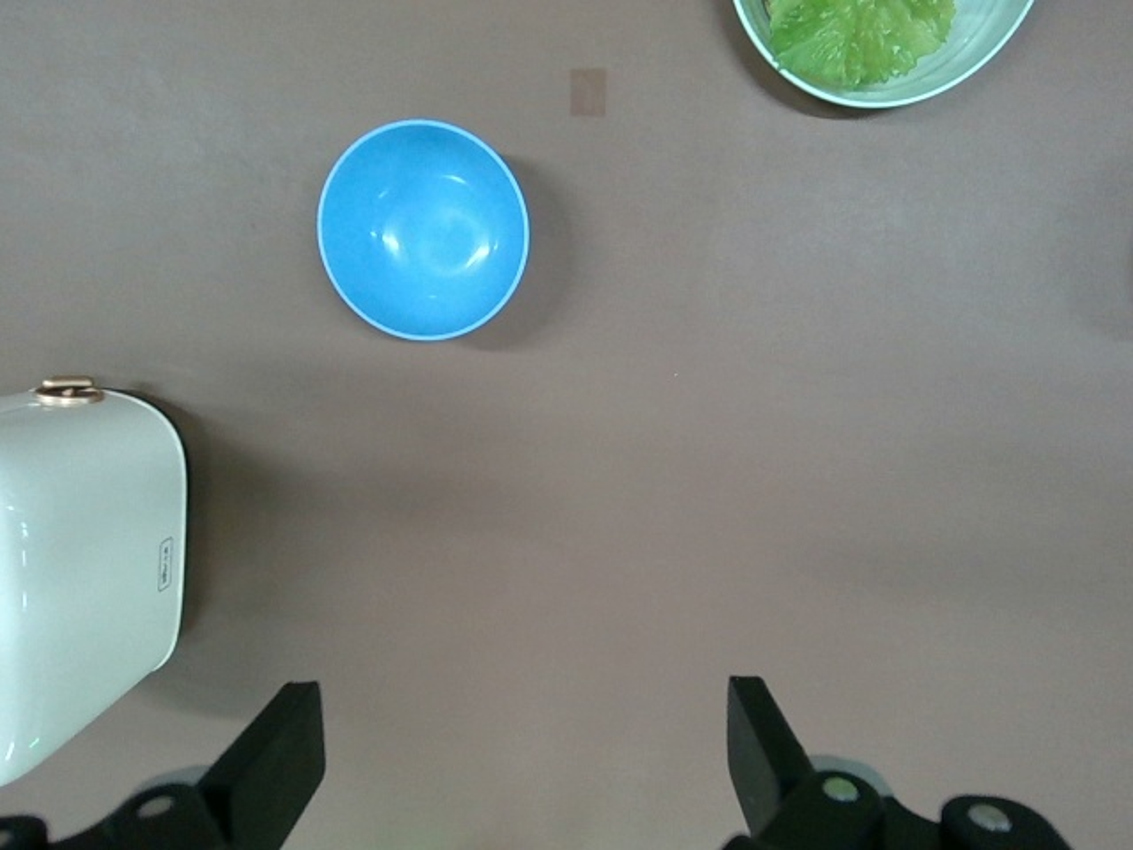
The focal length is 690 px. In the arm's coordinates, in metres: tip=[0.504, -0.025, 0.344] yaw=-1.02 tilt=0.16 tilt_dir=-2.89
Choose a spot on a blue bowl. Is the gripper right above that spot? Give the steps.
Blue bowl: at (422, 211)
Where the gripper would land: (579, 403)
Error right in the image ~ -0.106 m
Error up in the image ~ 0.138 m
Image right, in the arm's axes = (cos(yaw), sin(yaw)) = (cos(-1.02), sin(-1.02)) = (0.523, -0.852)
Image up, in the arm's axes = (-sin(yaw), cos(yaw)) = (0.852, 0.523)
Move = error right * image right + error up * image up = -0.106 * (0.523, -0.852) + 0.138 * (0.852, 0.523) = (0.062, 0.162) m
Goal = tip + move = (0.504, -0.025) + (0.062, 0.162) = (0.566, 0.137) m
Length of the move = sqrt(0.062**2 + 0.162**2) = 0.173 m
Lined up (within 0.02 m)? 0.173 >= 0.02, so no
